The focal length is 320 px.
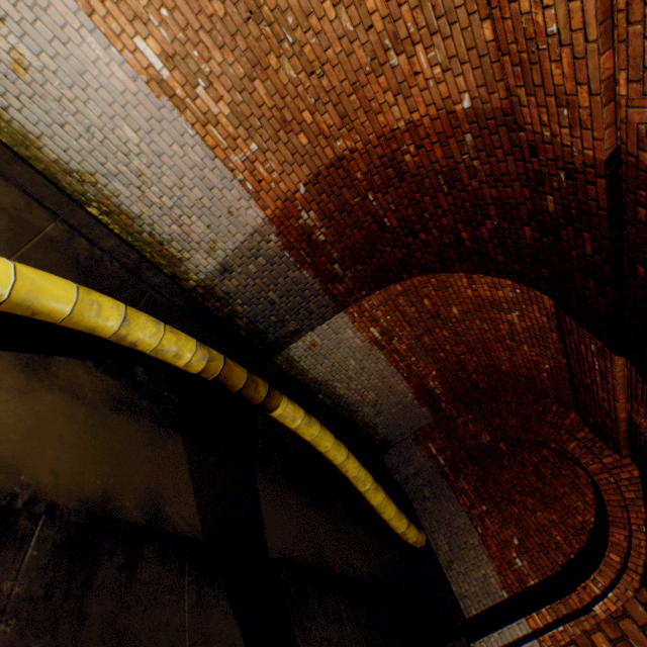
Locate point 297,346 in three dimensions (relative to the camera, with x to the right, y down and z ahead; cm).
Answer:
(-48, 42, 602)

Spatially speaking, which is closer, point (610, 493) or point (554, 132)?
point (554, 132)

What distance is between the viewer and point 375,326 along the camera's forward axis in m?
6.18

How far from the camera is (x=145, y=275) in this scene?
177 inches

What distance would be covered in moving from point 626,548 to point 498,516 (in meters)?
2.14

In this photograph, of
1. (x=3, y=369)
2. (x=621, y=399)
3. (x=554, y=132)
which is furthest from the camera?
(x=621, y=399)

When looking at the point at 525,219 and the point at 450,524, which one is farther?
the point at 450,524

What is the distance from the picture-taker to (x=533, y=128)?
2705 millimetres

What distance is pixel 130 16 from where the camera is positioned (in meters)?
3.17

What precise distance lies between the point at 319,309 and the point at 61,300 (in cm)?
362

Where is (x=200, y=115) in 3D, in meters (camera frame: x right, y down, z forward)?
(-1.42, -2.40, 3.74)

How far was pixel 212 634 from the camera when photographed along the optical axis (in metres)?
2.64

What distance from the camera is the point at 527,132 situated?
9.16 ft

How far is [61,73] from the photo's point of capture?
3.28 metres

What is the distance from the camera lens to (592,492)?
21.2 feet

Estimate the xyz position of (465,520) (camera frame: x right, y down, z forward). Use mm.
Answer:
(3245, 4492, 7391)

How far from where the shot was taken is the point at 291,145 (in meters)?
4.06

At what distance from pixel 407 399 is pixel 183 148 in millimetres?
6661

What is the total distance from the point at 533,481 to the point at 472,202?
646cm

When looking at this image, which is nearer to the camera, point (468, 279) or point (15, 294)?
point (15, 294)

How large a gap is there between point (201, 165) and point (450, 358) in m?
5.90

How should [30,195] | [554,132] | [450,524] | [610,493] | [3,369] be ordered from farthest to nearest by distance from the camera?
[450,524]
[610,493]
[30,195]
[3,369]
[554,132]

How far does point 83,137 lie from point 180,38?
1.51 m
